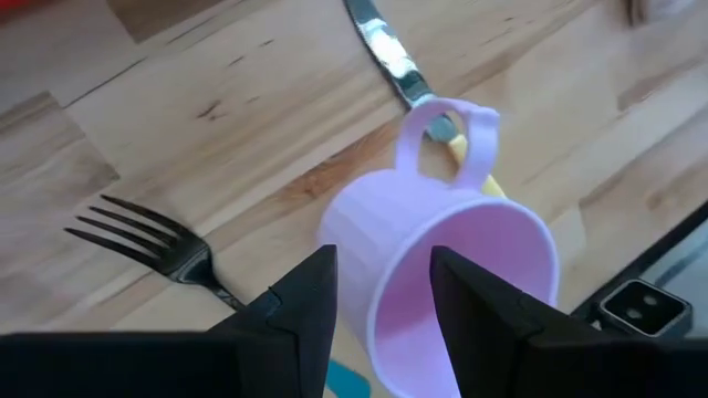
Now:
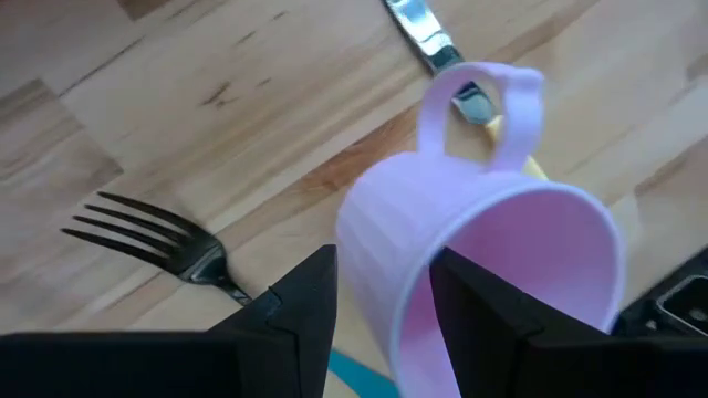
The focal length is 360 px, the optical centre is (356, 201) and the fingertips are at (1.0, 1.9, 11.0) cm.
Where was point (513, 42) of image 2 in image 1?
[471, 72]
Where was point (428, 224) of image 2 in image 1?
[400, 231]
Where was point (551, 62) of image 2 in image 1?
[504, 90]
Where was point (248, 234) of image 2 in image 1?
[233, 237]
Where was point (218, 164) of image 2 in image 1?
[208, 172]
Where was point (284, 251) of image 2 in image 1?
[268, 253]
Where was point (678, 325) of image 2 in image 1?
[618, 324]
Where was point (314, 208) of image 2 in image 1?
[295, 214]
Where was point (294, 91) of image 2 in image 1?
[279, 108]
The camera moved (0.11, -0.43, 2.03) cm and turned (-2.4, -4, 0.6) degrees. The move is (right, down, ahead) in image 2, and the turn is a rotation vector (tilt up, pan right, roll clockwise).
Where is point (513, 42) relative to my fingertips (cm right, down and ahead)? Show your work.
In image 1: (471, 72)
Lens distortion: small
Corrected for the turn = (471, 72) rotated by (2.4, 4, -0.6) degrees = (500, 50)
Parallax in x = 500 - 513 = -13 px
Pixels from centre = 500 - 356 = 144 px
Depth = (focal length · move right - pixels from centre · move ahead) / parallax = (360 · 0.11 - 144 · 2.03) / (-13) = (39.6 - 292.32) / (-13) = -252.72 / (-13) = 19.4 cm
Right of the camera ≈ 8.6 cm
Down from the camera ≈ -8.7 cm
From the fingertips = (right, down, depth) - fingertips = (8.6, -8.7, 19.4) - (1.0, 1.9, 11.0) = (7.6, -10.6, 8.4) cm
Between the fingers? no
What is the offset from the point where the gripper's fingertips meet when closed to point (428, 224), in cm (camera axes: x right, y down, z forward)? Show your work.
In image 1: (400, 231)
Lens distortion: small
Corrected for the turn = (400, 231) rotated by (2.4, 4, -0.6) degrees = (426, 216)
Parallax in y = 216 - 224 = -8 px, too small to triangulate
Depth by eye ≈ 9.9 cm
Right of the camera = (x - centre x) · depth / focal length = (428 - 356) · 9.9 / 360 = 2.0 cm
Down from the camera = (y - centre y) · depth / focal length = (224 - 201) · 9.9 / 360 = 0.6 cm
From the fingertips = (right, down, depth) - fingertips = (2.0, 0.6, 9.9) - (1.0, 1.9, 11.0) = (1.0, -1.3, -1.1) cm
Between the fingers? maybe
